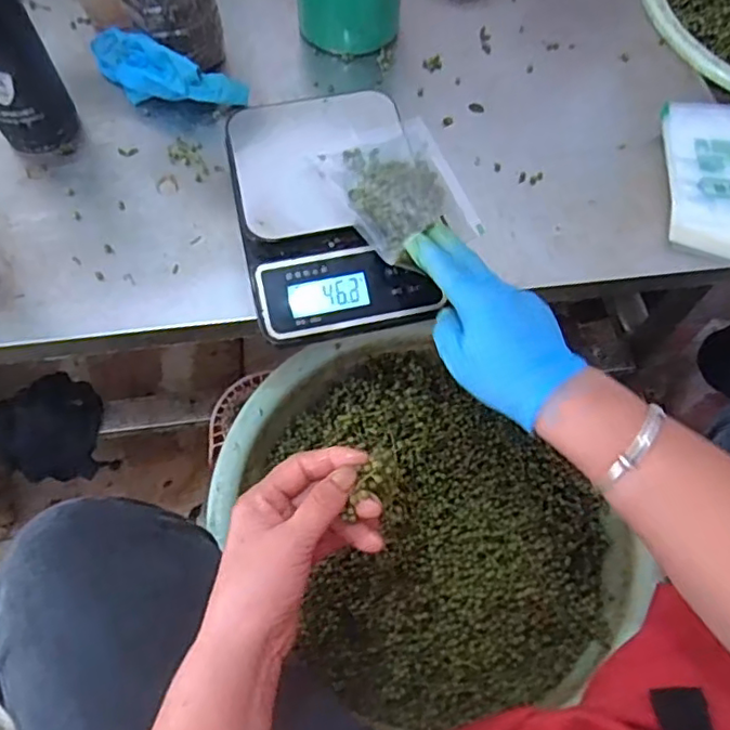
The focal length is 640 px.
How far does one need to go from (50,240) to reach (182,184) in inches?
4.76

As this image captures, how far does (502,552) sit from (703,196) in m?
0.349

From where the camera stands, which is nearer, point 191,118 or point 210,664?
point 210,664

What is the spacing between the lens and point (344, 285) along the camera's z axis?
49.6 centimetres

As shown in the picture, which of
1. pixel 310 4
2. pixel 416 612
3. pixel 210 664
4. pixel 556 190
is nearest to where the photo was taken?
pixel 210 664

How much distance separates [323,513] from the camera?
1.220ft

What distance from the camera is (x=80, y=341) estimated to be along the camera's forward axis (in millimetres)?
506

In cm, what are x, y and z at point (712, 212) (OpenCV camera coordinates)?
(29.5, -12.9, 53.4)

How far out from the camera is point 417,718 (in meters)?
0.528

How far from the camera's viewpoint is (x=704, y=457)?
35.4 cm

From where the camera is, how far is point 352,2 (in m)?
0.615

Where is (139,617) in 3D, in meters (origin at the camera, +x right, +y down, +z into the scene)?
(-0.131, 0.147, 0.384)

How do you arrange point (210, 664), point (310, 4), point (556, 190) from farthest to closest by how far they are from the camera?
point (310, 4)
point (556, 190)
point (210, 664)

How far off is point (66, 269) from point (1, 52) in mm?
182

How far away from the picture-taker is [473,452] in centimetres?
59.9

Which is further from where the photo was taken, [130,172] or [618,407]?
[130,172]

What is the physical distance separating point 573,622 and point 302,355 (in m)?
0.331

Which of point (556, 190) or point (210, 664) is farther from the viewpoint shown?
point (556, 190)

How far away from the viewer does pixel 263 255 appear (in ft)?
1.602

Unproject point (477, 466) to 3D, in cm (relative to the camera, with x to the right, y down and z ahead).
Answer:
(10.3, 9.2, 59.5)

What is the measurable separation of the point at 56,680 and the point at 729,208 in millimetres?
599

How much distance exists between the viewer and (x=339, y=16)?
627 mm

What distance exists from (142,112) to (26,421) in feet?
1.164
